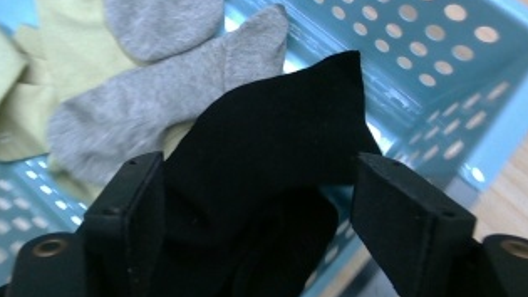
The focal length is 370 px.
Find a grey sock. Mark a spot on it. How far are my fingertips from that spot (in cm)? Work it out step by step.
Where the fingertips would meet: pixel (256, 177), depth ≈ 11.2 cm
Grey sock: pixel (108, 126), depth ≈ 19.3 cm
Ahead = object depth - fingertip depth = 19.3 - 11.2 = 8.1 cm
Right of the fingertips ≈ -7.2 cm
Down from the fingertips ≈ -2.2 cm
Total distance = √(ahead² + right² + down²) = √(8.1² + (-7.2)² + (-2.2)²) = 11.1 cm
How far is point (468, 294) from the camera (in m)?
0.068
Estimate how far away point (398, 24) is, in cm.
17.5
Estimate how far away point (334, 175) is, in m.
0.173
